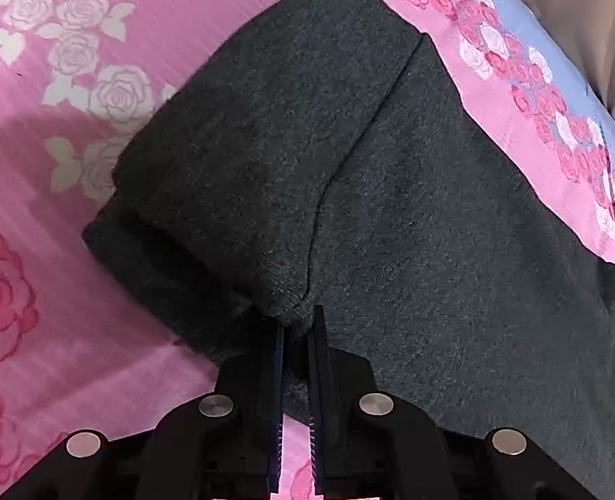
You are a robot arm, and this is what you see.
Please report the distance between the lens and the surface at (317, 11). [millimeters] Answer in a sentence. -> Its depth is about 145 millimeters.
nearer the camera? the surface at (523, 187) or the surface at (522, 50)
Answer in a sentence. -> That's the surface at (523, 187).
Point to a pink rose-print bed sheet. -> (17, 138)
